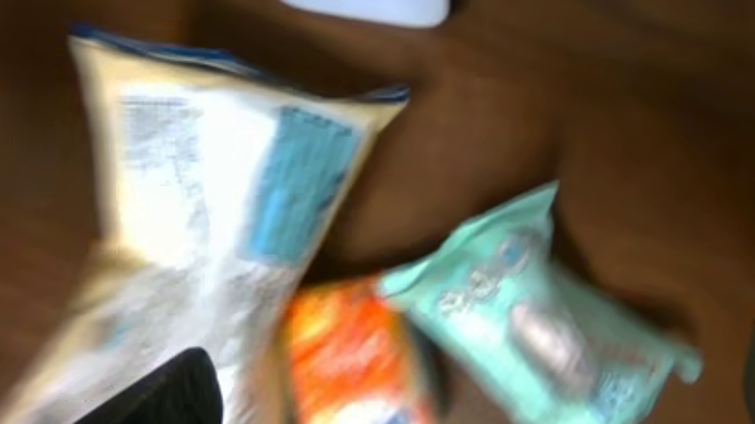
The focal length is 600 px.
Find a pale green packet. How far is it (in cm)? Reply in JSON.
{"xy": [566, 358], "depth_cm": 23.4}
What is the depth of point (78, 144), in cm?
29.4
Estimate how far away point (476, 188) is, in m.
0.287
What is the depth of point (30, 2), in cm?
30.9
